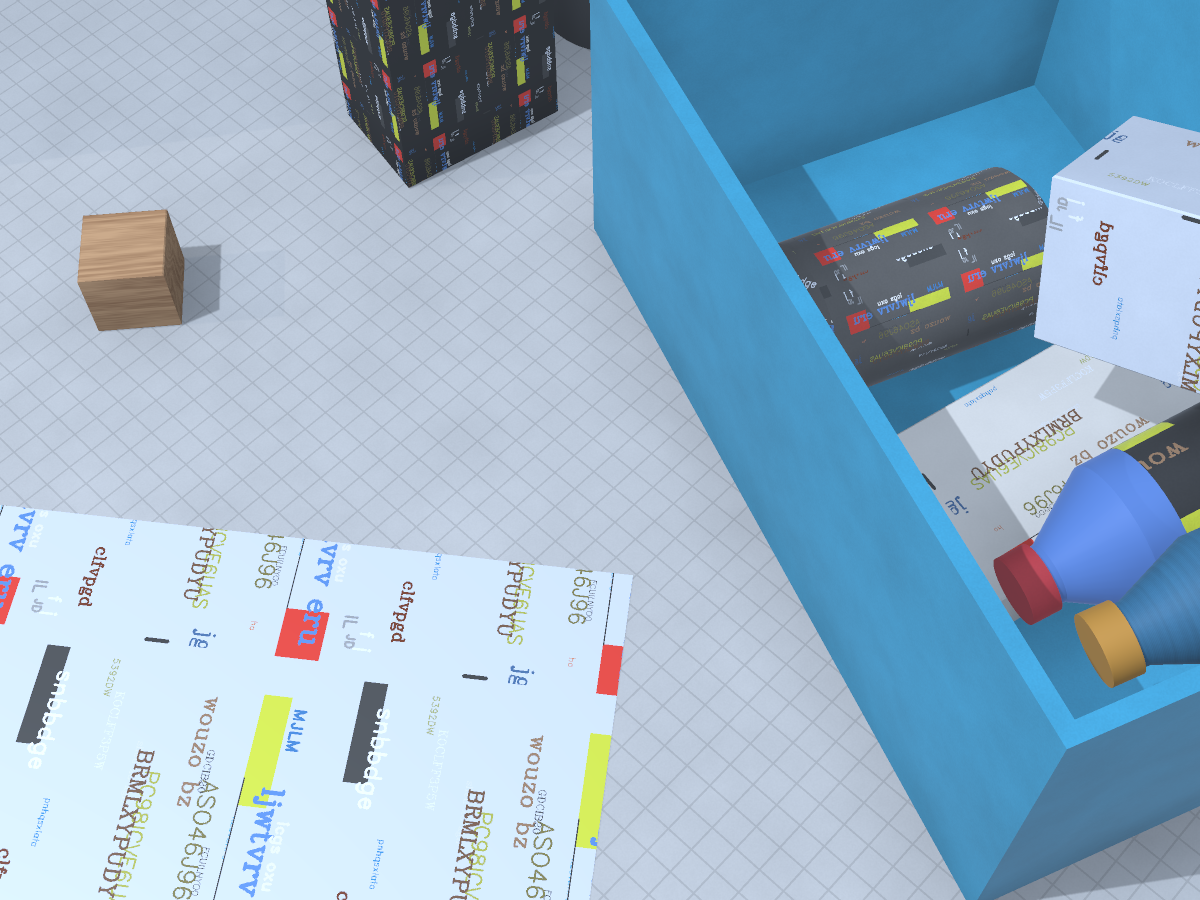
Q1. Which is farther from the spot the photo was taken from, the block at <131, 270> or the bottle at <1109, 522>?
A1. block

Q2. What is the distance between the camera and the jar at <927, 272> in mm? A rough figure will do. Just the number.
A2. 754

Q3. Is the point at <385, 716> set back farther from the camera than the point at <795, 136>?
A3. No

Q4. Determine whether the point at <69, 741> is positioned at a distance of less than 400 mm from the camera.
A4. No

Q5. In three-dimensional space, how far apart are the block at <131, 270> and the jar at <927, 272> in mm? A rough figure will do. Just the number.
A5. 368

